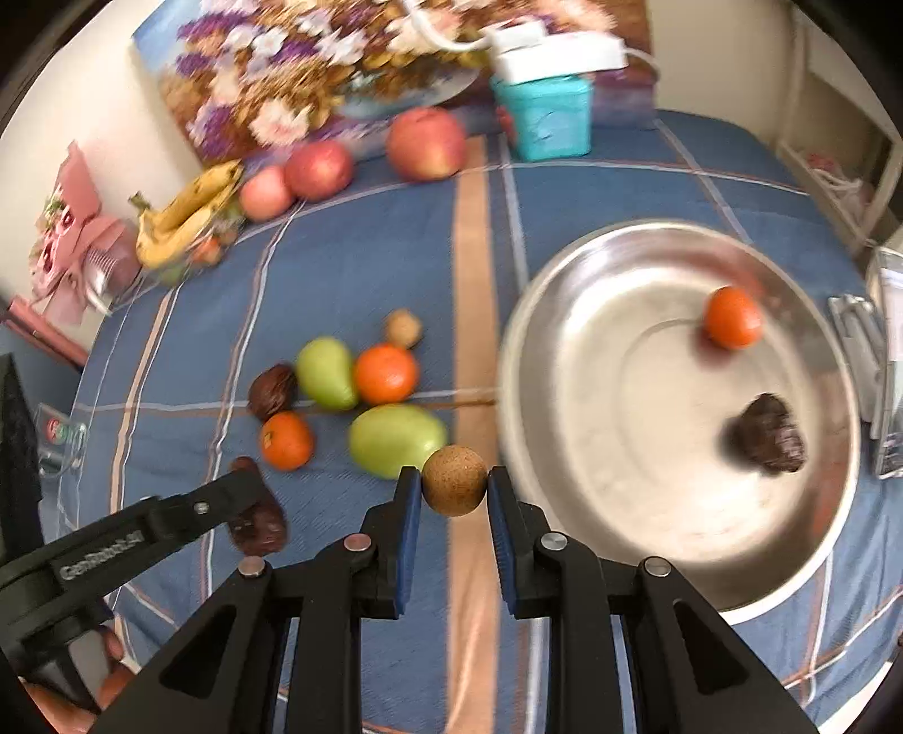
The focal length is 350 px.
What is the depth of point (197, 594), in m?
0.18
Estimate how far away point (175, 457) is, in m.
0.24
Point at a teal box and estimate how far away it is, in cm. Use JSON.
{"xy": [543, 116], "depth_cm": 22.3}
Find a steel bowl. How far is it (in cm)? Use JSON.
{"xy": [619, 403], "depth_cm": 17.3}
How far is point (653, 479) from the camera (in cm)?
15.3
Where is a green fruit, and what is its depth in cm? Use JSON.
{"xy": [393, 437], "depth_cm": 16.5}
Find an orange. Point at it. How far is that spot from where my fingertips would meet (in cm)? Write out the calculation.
Where the fingertips would meet: pixel (452, 483), depth ≈ 12.9 cm
Orange: pixel (387, 373), depth ≈ 18.6 cm
Forward = object depth − fingertip depth = 18.6 − 12.9 = 5.7 cm
Right of the fingertips ≈ -3.5 cm
Down from the fingertips ≈ -4.4 cm
Distance = √(forward² + right² + down²) = √(5.7² + (-3.5)² + (-4.4)²) = 8.0 cm
